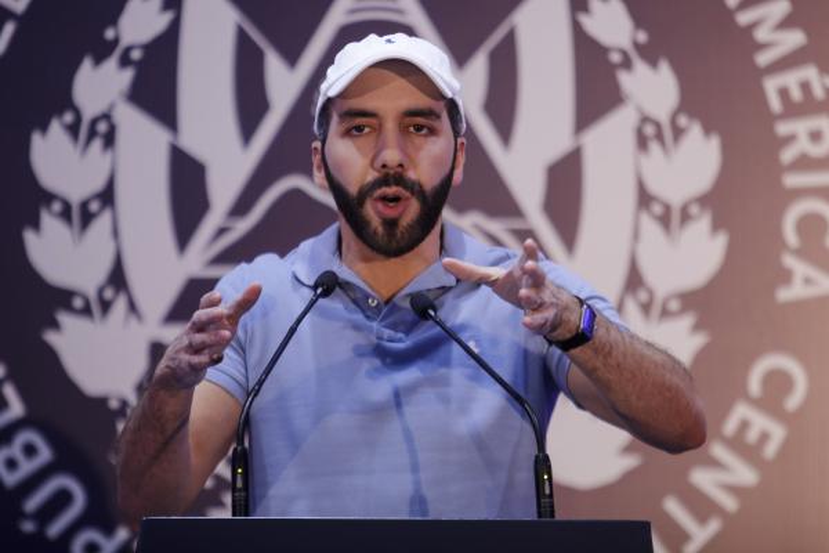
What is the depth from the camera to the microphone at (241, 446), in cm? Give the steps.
Edges: (326, 270), (232, 516)
Real size across the line of sight: about 25.1 cm
Size in the image = sqrt((326 - 232)^2 + (516 - 270)^2) = 263 px
Focal length: about 4470 px
Distance = focal length * real size / size in the image = 4470 * 25.1 / 263 = 426.6 cm
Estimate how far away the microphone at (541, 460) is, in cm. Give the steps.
Edges: (418, 291), (554, 516)
Real size across the line of sight: about 24.9 cm
Size in the image = sqrt((554 - 418)^2 + (516 - 291)^2) = 263 px
Distance = focal length * real size / size in the image = 4470 * 24.9 / 263 = 423.2 cm
